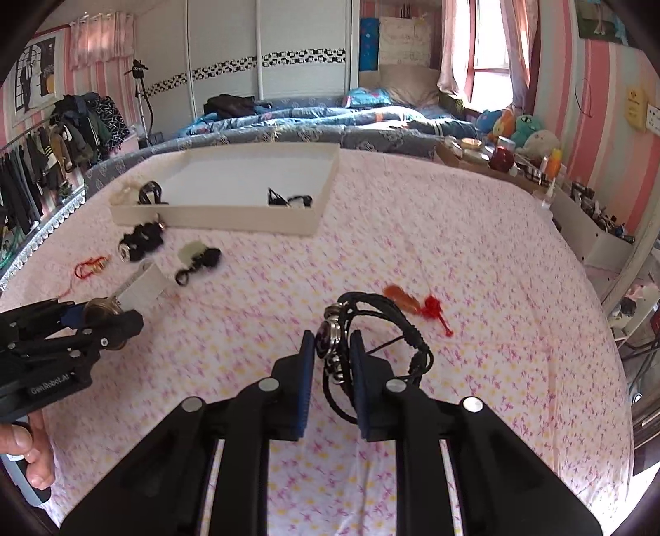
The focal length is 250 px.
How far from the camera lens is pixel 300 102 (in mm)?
2161

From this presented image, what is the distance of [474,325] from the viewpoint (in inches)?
7.30

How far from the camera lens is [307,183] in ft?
1.178

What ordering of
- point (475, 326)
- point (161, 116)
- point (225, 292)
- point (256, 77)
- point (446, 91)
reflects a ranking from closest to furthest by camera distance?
point (475, 326), point (225, 292), point (446, 91), point (256, 77), point (161, 116)

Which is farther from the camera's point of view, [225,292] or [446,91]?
[446,91]

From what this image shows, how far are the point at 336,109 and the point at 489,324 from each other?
168.6 cm

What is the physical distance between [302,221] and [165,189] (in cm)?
31.4

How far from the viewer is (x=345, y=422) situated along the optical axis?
0.442ft

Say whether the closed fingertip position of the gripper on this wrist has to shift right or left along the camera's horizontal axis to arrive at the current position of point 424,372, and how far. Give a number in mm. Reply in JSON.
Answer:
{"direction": "right", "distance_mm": 49}

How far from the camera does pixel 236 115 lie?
6.160ft

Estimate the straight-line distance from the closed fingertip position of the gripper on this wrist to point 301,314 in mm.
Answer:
70

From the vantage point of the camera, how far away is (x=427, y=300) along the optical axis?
190 millimetres

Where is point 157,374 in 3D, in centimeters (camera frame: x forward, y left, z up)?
(14.7, 13.1, -7.8)

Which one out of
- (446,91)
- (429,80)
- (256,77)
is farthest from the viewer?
(256,77)

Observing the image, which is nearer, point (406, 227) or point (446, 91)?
point (406, 227)

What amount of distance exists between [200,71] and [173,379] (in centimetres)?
343.6

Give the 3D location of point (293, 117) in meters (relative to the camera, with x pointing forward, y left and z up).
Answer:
(1.428, 0.248, 1.000)

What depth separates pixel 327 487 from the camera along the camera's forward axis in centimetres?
10.4

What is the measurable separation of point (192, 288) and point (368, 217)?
8.28 inches

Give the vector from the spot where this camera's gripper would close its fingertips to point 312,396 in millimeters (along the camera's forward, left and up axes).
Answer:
(19, 13, -43)

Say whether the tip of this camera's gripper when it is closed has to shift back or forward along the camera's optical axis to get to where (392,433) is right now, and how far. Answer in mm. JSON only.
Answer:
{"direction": "back", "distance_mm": 67}

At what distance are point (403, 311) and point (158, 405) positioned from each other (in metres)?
0.202

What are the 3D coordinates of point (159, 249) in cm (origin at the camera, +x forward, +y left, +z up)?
(25.0, 20.3, 2.5)

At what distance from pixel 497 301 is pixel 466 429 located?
0.195m

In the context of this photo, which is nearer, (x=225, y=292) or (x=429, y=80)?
(x=225, y=292)

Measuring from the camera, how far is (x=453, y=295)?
8.26 inches

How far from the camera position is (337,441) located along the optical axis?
0.126 meters
